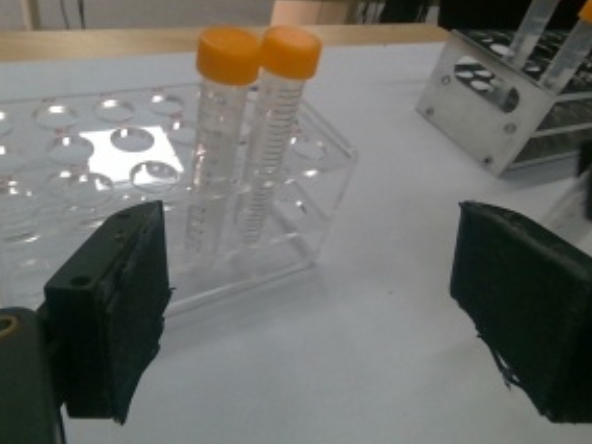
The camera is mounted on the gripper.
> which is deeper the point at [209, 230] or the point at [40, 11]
The point at [40, 11], it's more distant.
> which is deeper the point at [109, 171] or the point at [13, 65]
The point at [13, 65], it's more distant.
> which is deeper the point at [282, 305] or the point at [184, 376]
The point at [282, 305], it's more distant.
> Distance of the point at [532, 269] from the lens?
Looks like 8.2 cm.
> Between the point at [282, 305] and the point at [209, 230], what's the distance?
The distance is about 5.8 cm.
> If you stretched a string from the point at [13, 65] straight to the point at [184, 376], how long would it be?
approx 28.2 cm
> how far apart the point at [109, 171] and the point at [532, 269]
Roughly 13.9 cm in a straight line.
